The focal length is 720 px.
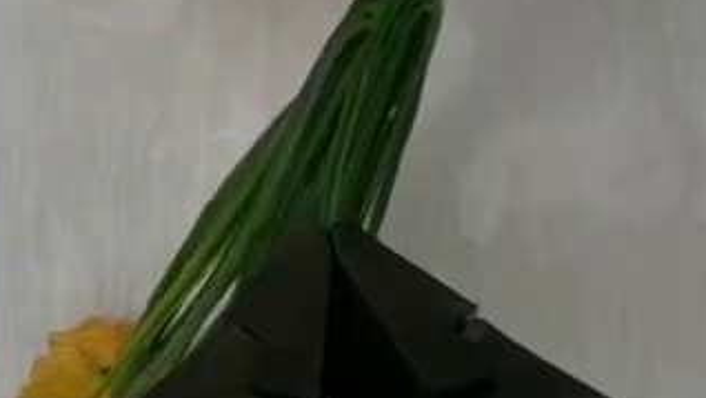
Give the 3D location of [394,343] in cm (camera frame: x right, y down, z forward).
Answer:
(0.4, 1.4, 7.3)

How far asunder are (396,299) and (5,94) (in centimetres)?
21.0

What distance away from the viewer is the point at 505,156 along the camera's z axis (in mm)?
204

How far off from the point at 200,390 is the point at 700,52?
17.6cm

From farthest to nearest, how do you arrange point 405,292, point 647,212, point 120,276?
point 120,276
point 647,212
point 405,292

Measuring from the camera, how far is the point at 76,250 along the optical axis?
23.1 cm

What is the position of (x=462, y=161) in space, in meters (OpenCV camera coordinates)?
(0.030, -0.011, 0.206)

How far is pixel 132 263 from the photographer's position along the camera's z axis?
22.6 cm

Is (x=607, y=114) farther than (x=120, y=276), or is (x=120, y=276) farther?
(x=120, y=276)

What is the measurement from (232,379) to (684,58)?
17.1cm

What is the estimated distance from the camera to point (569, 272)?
19.9 cm

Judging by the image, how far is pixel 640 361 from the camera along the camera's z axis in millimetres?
194

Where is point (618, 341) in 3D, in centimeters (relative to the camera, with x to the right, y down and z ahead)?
(6.6, 3.6, 19.5)

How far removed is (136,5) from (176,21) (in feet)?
0.06

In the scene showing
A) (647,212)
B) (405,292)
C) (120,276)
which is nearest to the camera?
(405,292)

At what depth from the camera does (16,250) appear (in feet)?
0.77

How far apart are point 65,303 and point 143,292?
2.9 centimetres

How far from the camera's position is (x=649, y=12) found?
7.79 inches

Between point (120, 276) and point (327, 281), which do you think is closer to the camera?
point (327, 281)

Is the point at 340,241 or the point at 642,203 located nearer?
the point at 340,241

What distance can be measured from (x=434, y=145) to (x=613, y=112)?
0.155 feet

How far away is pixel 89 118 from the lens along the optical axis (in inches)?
9.17

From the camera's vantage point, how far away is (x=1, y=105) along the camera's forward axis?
0.24 meters
